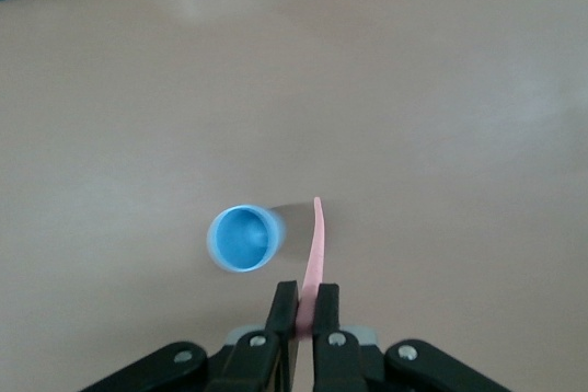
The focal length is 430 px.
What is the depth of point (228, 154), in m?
0.622
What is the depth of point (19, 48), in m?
0.670
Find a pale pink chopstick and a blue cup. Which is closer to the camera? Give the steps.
Pale pink chopstick: at (314, 269), depth ≈ 19.1 cm
Blue cup: at (246, 234), depth ≈ 57.9 cm
Compare the depths: 19.1 < 57.9
Closer: pale pink chopstick
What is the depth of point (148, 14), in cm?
65.1
